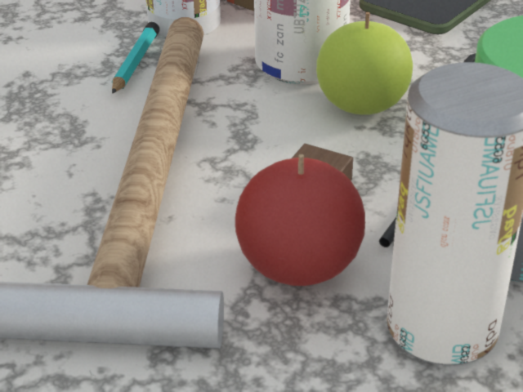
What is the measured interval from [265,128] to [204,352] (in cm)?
19.3

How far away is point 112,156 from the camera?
0.589 meters

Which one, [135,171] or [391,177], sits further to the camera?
[391,177]

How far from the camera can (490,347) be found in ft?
1.476

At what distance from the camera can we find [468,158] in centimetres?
37.6

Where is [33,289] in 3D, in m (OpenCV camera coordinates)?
(-0.107, 0.044, 0.456)

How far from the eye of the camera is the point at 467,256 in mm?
406

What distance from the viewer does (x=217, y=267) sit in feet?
1.664

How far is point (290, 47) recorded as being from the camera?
631 mm

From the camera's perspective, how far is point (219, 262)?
51.0cm

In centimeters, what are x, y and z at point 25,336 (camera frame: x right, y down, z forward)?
(-11.0, 6.5, 45.6)

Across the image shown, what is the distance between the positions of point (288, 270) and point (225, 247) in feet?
0.208

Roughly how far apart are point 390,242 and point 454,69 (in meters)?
0.138

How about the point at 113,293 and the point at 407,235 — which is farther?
the point at 113,293

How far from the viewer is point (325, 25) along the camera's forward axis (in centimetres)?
62.4

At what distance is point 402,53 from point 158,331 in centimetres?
24.7

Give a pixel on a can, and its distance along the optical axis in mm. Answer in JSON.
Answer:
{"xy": [457, 211], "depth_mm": 392}
